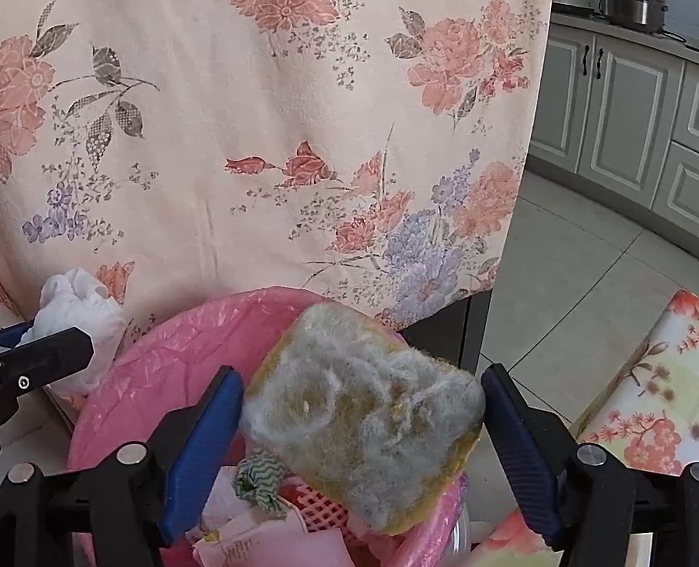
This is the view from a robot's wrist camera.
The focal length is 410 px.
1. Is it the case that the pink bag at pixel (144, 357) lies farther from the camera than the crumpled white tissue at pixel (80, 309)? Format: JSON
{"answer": true}
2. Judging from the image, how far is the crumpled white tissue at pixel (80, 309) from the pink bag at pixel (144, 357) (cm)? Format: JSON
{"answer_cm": 12.5}
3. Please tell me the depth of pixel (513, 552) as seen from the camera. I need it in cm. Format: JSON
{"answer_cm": 20.7}
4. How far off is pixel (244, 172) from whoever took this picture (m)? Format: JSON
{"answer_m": 0.336}
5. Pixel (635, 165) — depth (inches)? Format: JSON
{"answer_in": 51.7}
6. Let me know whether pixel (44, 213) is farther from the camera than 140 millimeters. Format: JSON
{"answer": true}
